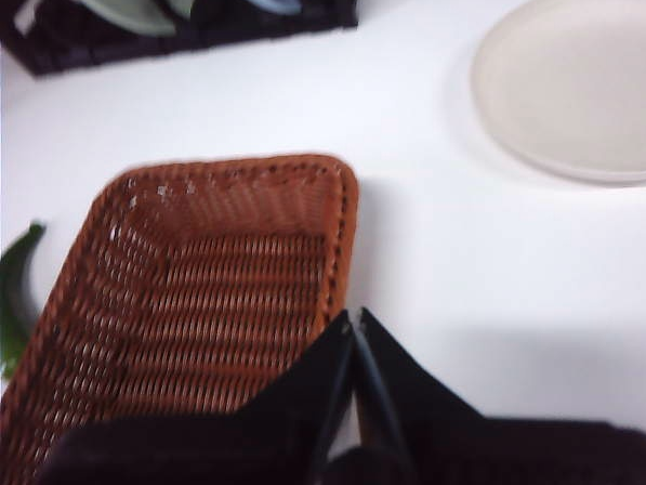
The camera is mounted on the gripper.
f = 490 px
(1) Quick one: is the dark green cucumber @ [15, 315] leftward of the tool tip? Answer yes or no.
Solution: yes
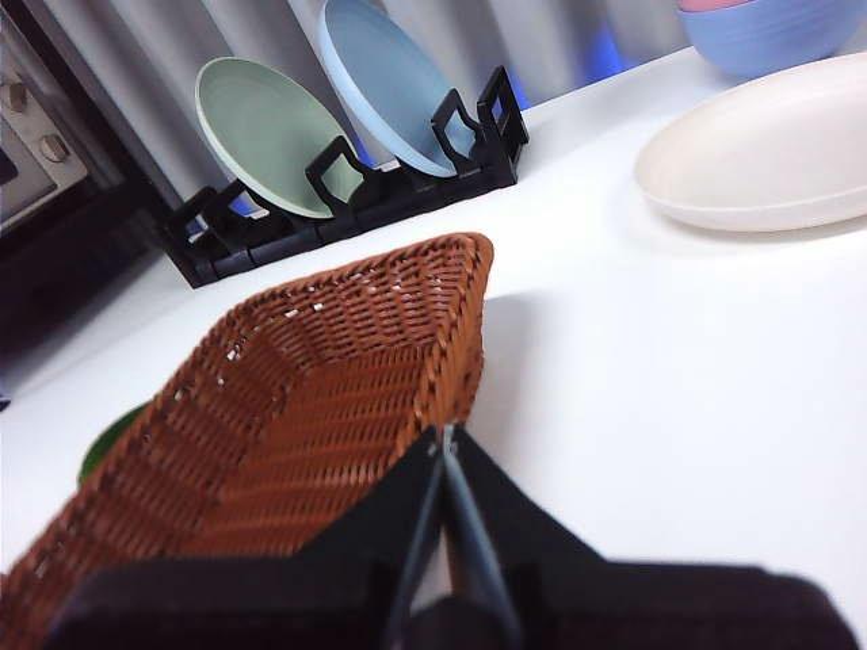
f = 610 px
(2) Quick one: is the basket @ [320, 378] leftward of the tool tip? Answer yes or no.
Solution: yes
